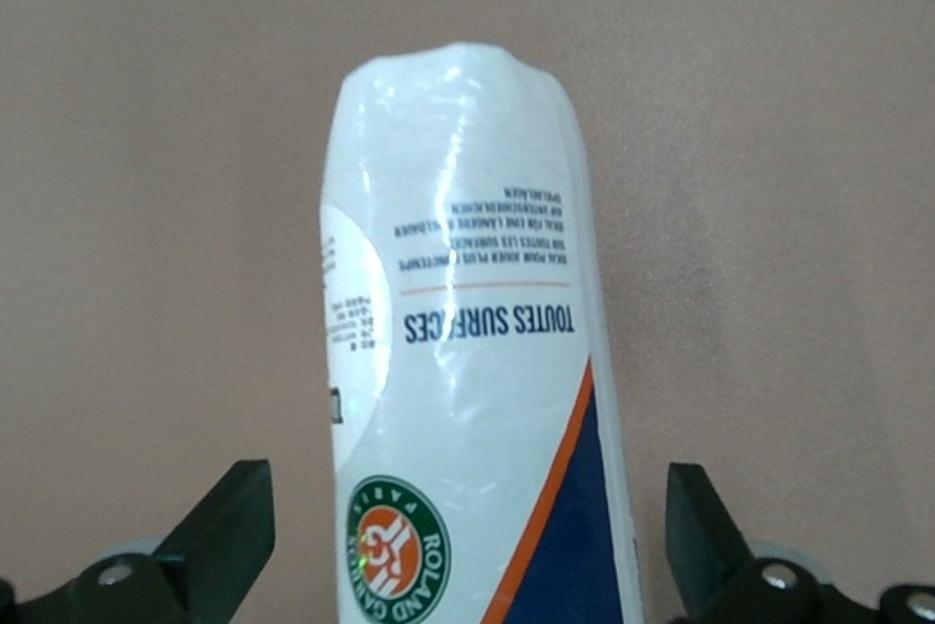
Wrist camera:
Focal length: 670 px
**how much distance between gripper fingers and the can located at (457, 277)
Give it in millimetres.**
Close to 59 mm.

